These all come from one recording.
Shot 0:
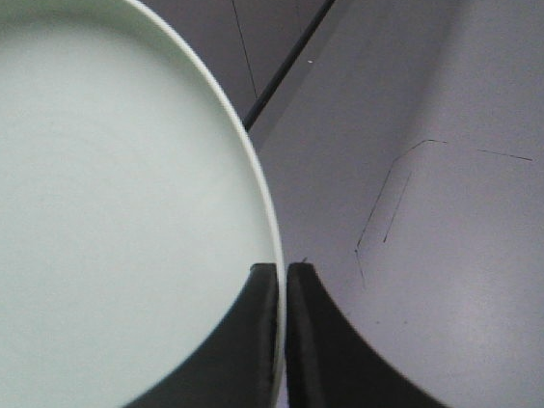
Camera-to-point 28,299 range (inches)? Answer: 7.1
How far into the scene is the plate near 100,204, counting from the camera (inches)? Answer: 6.9
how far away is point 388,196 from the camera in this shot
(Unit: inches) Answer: 51.9
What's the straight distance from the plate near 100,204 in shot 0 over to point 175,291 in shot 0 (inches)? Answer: 1.7
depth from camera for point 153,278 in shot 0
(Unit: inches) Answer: 6.6
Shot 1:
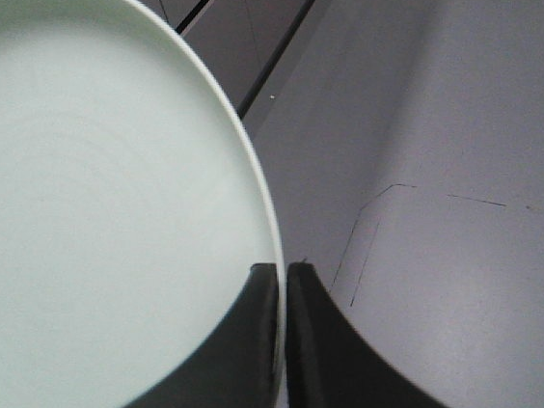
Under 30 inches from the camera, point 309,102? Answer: Nope
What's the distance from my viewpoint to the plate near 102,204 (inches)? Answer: 6.8
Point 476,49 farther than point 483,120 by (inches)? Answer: 9.6
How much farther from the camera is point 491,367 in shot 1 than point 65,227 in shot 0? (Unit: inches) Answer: 31.6
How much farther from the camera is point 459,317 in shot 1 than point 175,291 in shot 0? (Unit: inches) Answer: 35.0
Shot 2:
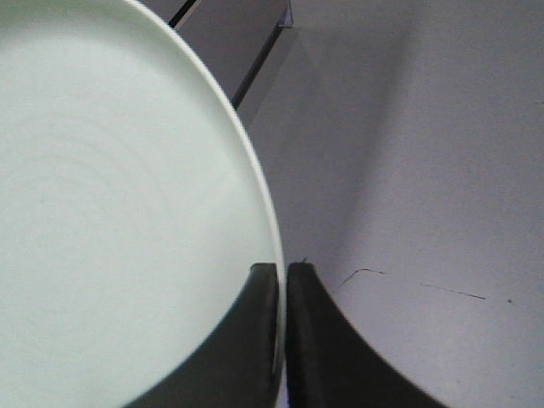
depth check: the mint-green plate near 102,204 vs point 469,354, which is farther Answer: point 469,354
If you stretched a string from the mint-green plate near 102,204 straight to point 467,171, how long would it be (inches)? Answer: 45.2
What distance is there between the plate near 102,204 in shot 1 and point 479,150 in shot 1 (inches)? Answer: 53.6
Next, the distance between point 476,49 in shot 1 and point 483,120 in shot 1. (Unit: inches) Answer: 15.5
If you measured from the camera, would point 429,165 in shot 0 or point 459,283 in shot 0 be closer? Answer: point 459,283 in shot 0
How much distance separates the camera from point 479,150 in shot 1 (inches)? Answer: 53.3
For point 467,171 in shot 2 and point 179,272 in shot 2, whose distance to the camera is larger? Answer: point 467,171 in shot 2
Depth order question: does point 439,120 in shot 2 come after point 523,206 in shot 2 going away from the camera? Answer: Yep
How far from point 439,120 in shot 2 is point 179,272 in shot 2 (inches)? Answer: 53.2
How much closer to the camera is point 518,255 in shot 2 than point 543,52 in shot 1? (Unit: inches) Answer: 20.3
